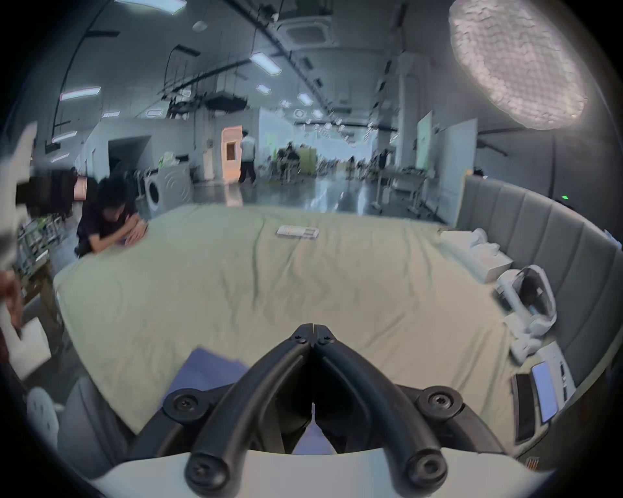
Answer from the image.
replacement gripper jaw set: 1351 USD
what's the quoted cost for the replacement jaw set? 1351 USD
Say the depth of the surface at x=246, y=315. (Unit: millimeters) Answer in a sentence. The distance between the lens and the surface at x=246, y=315 is 340 millimeters.
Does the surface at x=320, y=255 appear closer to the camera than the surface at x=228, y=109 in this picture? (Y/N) Y
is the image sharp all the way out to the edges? No, it's a fisheye view with dark corners and some blur at the left edge.
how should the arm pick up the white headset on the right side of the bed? Grip it gently by its white frame or strap and keep the jaws off the dark front.
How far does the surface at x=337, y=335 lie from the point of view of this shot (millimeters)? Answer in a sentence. In camera coordinates, the surface at x=337, y=335 has a depth of 312 millimeters.
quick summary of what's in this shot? A gripper faces a bed with a pale green sheet and a white headset on the right, in a large open indoor space with people around.
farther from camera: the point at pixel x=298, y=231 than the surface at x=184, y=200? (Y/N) N
